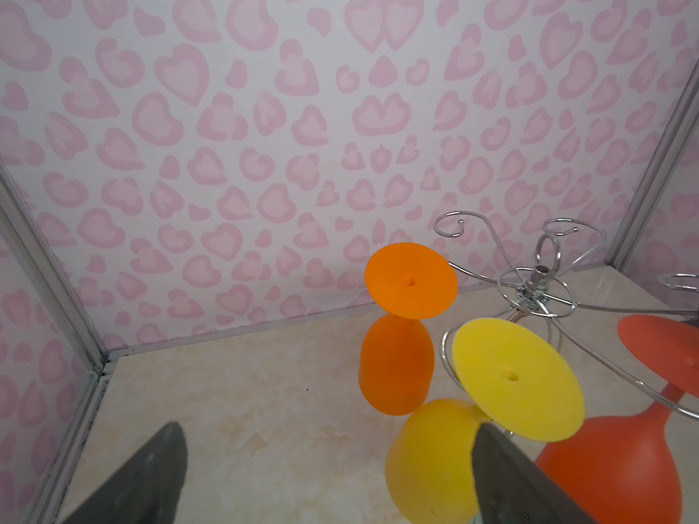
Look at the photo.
Along the camera's viewing axis, the surface at [445, 88] is 572 mm out.
The surface at [647, 125] sits 703 mm from the camera.
Straight-line distance, the surface at [445, 88] to the surface at [312, 224]: 319 mm.
Measured from the camera, the surface at [379, 265] is 298 mm away.
Of the surface at [451, 206] and the surface at [574, 429], the one sitting further away is the surface at [451, 206].
The distance between the lens and the surface at [312, 224] is 641 mm.
The distance from the surface at [379, 265] to the surface at [647, 125] is 737 mm.
